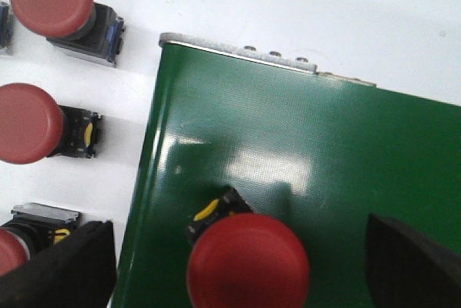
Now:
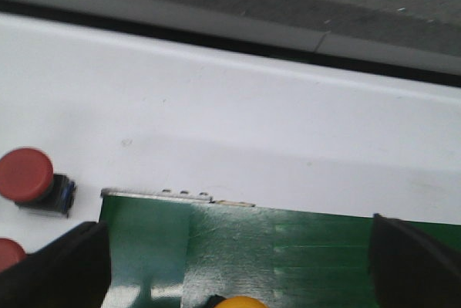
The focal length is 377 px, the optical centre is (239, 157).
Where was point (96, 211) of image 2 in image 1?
[153, 63]
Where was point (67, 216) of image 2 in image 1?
[114, 65]
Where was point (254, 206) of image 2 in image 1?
[374, 86]
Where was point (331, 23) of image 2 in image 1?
out of view
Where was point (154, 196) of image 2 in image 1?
[235, 54]
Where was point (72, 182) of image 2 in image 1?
[121, 19]
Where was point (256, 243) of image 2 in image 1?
[371, 139]
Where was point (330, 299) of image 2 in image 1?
[458, 225]
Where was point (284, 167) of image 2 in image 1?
[408, 34]
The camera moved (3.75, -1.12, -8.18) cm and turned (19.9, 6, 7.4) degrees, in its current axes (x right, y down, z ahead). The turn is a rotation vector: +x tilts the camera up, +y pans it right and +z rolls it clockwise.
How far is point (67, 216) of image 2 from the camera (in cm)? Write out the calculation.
In image 1: (114, 65)
Lens distortion: small
Corrected for the turn = (114, 65) rotated by (-19.9, -6, -7.4) degrees = (68, 216)
Parallax in x = 68 - 67 = 1 px, too small to triangulate
Depth ≈ 32.0 cm
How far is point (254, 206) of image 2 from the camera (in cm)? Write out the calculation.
In image 1: (374, 86)
Lens distortion: small
Corrected for the turn = (374, 86) rotated by (-19.9, -6, -7.4) degrees = (328, 204)
Parallax in x = 328 - 254 = 74 px
Pixels from centre = 328 - 239 = 89 px
Depth = (focal length · move right - pixels from centre · move ahead) / parallax = (377 · 3.75 - 89 · (-8.18)) / 74 = (1413.75 - (-728.02)) / 74 = 2141.77 / 74 = 28.9 cm
